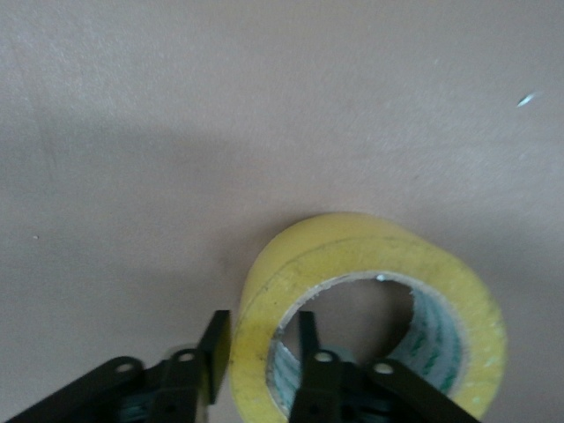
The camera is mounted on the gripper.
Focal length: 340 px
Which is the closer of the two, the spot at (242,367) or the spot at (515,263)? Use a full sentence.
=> Comparing the spot at (242,367) and the spot at (515,263), the smaller distance from the camera belongs to the spot at (242,367).
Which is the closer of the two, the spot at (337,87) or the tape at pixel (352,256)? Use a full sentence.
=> Comparing the spot at (337,87) and the tape at pixel (352,256), the smaller distance from the camera belongs to the tape at pixel (352,256).
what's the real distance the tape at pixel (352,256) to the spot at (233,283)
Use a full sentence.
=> The straight-line distance between the tape at pixel (352,256) and the spot at (233,283) is 0.073 m.
